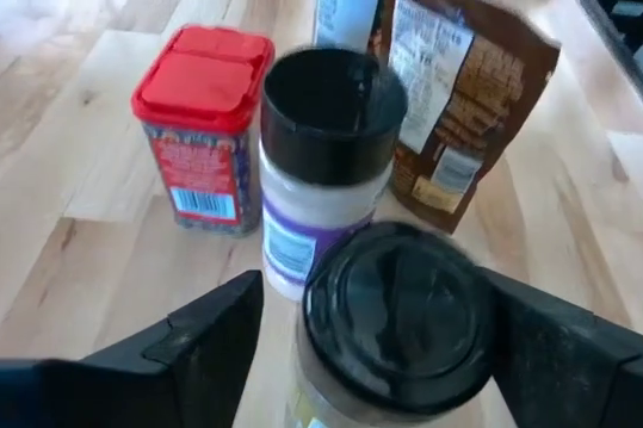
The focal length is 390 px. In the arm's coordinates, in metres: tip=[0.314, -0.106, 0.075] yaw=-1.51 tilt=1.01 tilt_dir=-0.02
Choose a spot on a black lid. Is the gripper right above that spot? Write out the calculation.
Black lid: at (400, 312)
Spot straight below the gripper: (360, 285)
Offset right in the image ≈ 0.004 m
Offset up in the image ≈ -0.017 m
Image right, in the arm's axes = (cos(yaw), sin(yaw)) = (cos(-1.51), sin(-1.51)) = (0.061, -0.998)
Image up, in the arm's axes = (-sin(yaw), cos(yaw)) = (0.998, 0.061)
Move = offset right * image right + offset up * image up = 0.004 * (0.061, -0.998) + (-0.017) * (0.998, 0.061) = (-0.017, -0.005) m
Target = tip + move = (0.314, -0.106) + (-0.017, -0.005) = (0.297, -0.111) m
Distance to move = sqrt((-0.017)^2 + (-0.005)^2) = 0.018 m
Lined up (within 0.02 m)? 0.018 < 0.02, so yes
